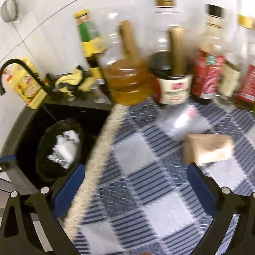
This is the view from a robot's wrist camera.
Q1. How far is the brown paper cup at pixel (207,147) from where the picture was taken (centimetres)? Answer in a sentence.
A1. From the viewpoint of this photo, the brown paper cup at pixel (207,147) is 17.0 centimetres away.

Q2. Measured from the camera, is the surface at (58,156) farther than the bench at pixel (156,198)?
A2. yes

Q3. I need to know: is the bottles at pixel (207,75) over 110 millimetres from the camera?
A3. yes

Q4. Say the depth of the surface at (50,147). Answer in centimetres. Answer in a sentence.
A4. The camera sees the surface at (50,147) at a depth of 47.2 centimetres.

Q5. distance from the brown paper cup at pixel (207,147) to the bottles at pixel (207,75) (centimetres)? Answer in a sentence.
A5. Measured point to point, the brown paper cup at pixel (207,147) and the bottles at pixel (207,75) are 14.9 centimetres apart.

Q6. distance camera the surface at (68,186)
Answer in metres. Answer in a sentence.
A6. Along the camera's viewing axis, the surface at (68,186) is 0.078 metres out.

